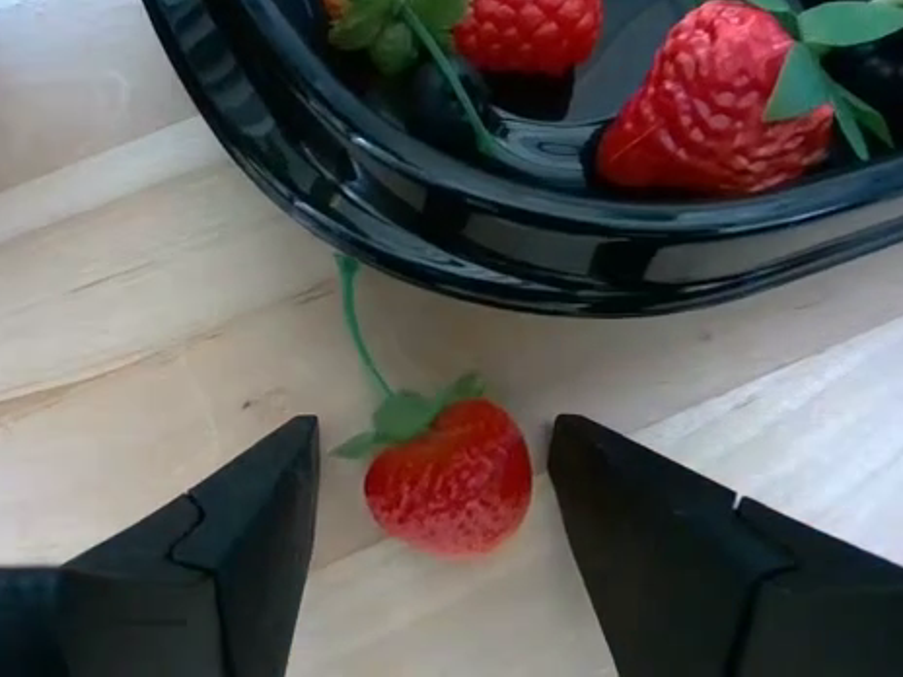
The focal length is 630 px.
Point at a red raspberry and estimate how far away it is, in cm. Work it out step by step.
Pixel: (528, 32)
Edge pixels: (458, 26), (600, 26)
Span in the image = 600 − 458 = 142 px
Physical span ≈ 2.6 cm
Distance from the camera = focal length × physical span / span in the image = 630 × 2.6 / 142 = 11.5 cm
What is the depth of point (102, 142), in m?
0.134
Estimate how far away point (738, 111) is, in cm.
9.8
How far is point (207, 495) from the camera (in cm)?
7.3
